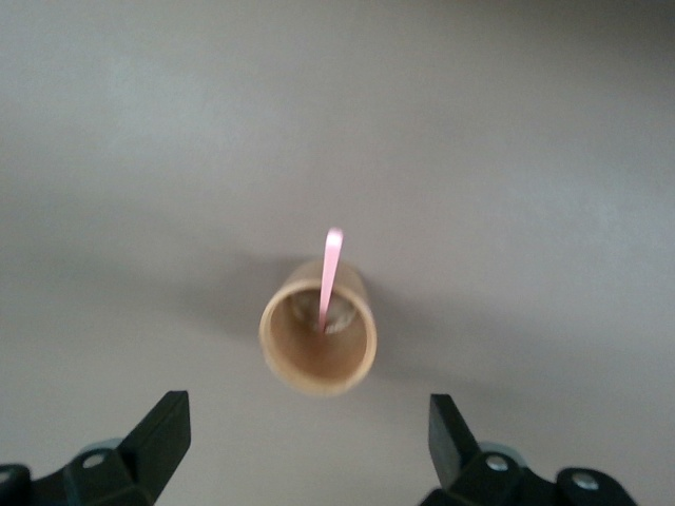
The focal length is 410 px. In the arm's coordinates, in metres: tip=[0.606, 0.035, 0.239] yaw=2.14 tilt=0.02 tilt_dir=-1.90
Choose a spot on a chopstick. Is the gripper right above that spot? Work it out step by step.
Chopstick: pixel (328, 276)
Where the gripper would land: (327, 311)
Offset right in the picture ≈ 0.005 m
Offset up in the picture ≈ 0.039 m
Picture right, in the arm's axes = (cos(yaw), sin(yaw)) = (cos(2.14), sin(2.14)) = (-0.539, 0.842)
Picture up, in the arm's axes = (-sin(yaw), cos(yaw)) = (-0.842, -0.539)
Move = offset right · picture right + offset up · picture up = 0.005 · (-0.539, 0.842) + 0.039 · (-0.842, -0.539) = (-0.036, -0.017) m
Goal = tip + move = (0.606, 0.035) + (-0.036, -0.017) = (0.570, 0.018) m
Distance to move = √((-0.036)² + (-0.017)²) = 0.040 m
Lined up (within 0.02 m)? 0.040 ≥ 0.02, so no
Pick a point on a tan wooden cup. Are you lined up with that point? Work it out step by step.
Tan wooden cup: pixel (317, 337)
Where the gripper would land: (327, 311)
Offset right in the picture ≈ -0.011 m
Offset up in the picture ≈ -0.039 m
Picture right, in the arm's axes = (cos(yaw), sin(yaw)) = (cos(2.14), sin(2.14)) = (-0.539, 0.842)
Picture up, in the arm's axes = (-sin(yaw), cos(yaw)) = (-0.842, -0.539)
Move = offset right · picture right + offset up · picture up = -0.011 · (-0.539, 0.842) + (-0.039) · (-0.842, -0.539) = (0.039, 0.012) m
Goal = tip + move = (0.606, 0.035) + (0.039, 0.012) = (0.645, 0.047) m
Distance to move = √(0.039² + 0.012²) = 0.041 m
Lined up (within 0.02 m)? 0.041 ≥ 0.02, so no
